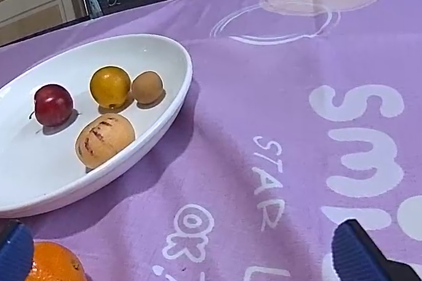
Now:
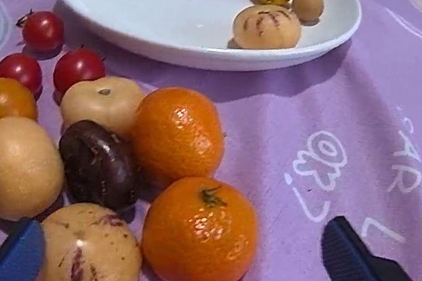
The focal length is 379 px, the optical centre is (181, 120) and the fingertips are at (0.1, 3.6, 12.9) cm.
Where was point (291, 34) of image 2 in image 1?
[119, 137]
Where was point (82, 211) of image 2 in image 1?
out of view
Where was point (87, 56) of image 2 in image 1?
out of view
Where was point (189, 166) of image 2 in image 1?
out of view
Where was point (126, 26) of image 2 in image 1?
[0, 199]
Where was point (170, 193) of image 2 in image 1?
out of view
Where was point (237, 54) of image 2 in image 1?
[88, 178]
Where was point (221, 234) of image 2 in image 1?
out of view
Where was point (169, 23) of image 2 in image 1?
[36, 174]
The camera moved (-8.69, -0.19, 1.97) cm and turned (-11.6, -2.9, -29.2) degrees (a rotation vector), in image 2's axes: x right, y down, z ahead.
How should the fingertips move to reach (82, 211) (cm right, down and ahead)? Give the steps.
In image 1: out of view, so can't triangulate
Estimated depth ≈ 13.7 cm
Right of the camera ≈ -3.7 cm
Down from the camera ≈ 3.5 cm
From the fingertips = (right, down, depth) - fingertips = (-3.7, 3.5, 13.7) - (0.1, 3.6, 12.9) = (-3.8, -0.1, 0.8) cm
Between the fingers? maybe
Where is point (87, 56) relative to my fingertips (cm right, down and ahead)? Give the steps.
In image 1: out of view, so can't triangulate
Estimated depth ≈ 21.5 cm
Right of the camera ≈ -5.5 cm
Down from the camera ≈ -3.8 cm
From the fingertips = (right, down, depth) - fingertips = (-5.5, -3.8, 21.5) - (0.1, 3.6, 12.9) = (-5.6, -7.4, 8.6) cm
Between the fingers? no
